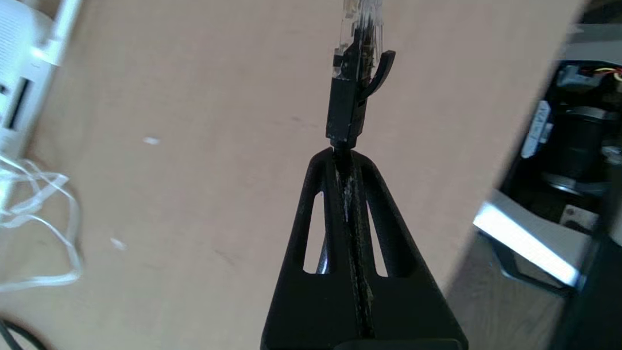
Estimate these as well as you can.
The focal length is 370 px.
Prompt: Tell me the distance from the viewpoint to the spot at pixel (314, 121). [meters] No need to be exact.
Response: Approximately 0.33 m.

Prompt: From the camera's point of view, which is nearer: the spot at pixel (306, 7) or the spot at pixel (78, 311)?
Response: The spot at pixel (306, 7).

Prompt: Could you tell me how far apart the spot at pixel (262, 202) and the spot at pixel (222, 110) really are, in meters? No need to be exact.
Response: Approximately 0.09 m.

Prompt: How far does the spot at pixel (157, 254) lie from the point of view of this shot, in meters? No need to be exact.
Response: Approximately 0.36 m.

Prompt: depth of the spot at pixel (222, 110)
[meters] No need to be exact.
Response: Approximately 0.35 m.

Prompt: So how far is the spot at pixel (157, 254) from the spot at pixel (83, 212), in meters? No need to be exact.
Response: Approximately 0.10 m.

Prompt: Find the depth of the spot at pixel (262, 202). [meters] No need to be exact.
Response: Approximately 0.34 m.

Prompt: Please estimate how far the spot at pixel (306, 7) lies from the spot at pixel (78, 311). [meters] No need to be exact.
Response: Approximately 0.38 m.

